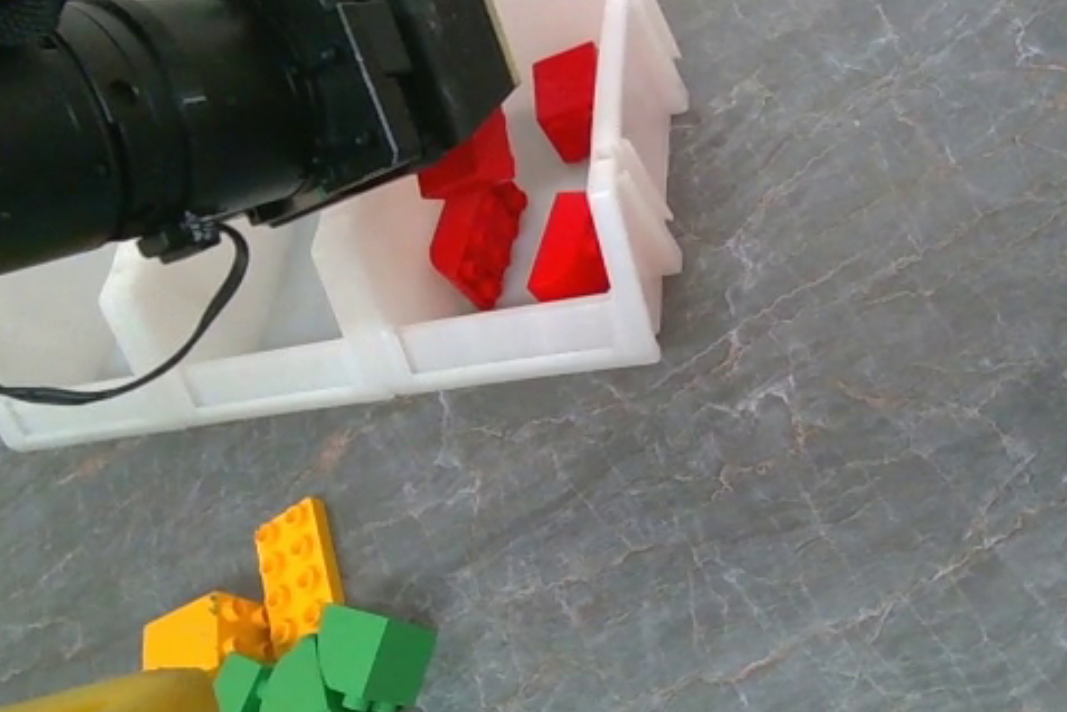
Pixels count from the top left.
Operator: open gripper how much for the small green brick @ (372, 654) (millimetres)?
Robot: Maybe 40 mm.
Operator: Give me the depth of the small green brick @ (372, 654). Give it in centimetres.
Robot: 31.3 cm, roughly.
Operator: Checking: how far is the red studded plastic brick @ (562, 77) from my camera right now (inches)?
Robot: It's 15.7 in away.
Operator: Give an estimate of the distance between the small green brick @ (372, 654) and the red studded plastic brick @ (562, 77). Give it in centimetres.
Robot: Looks like 25.9 cm.
